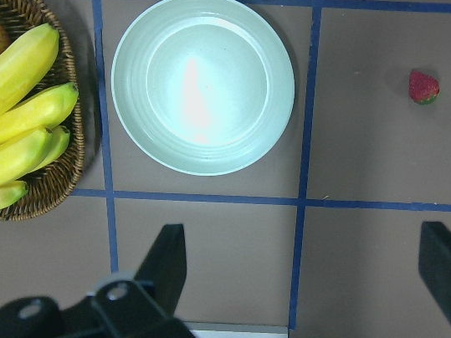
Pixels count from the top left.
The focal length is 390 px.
### sideways and vertical correction to aim the gripper at the plate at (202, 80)? Answer in a sentence.
To point right at the plate, I need to shift 3.8 inches left and 1.6 inches up.

### How far are the pincers' tips from the basket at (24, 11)? Tell me briefly.
Distance from the fingertips to the basket: 16.1 inches.

### The plate: how far in front of the fingers, along the direction the hand points? Answer in a sentence.
Measured along the approach axis, the fingertips are short of the plate by 11.5 inches.

